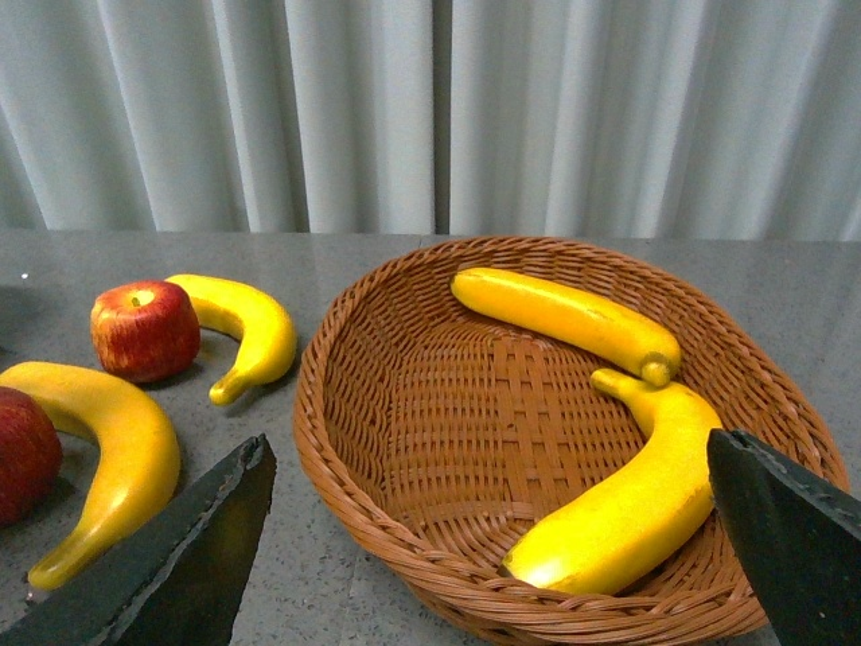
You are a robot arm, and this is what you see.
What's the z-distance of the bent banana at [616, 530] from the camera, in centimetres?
21.7 centimetres

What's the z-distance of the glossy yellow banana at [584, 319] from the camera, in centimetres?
37.2 centimetres

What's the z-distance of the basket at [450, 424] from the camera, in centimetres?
32.5 centimetres

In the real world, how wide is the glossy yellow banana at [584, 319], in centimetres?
3.9 centimetres

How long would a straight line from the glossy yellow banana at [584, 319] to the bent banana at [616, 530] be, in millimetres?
181 millimetres

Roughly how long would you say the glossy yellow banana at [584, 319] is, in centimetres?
17.3 centimetres

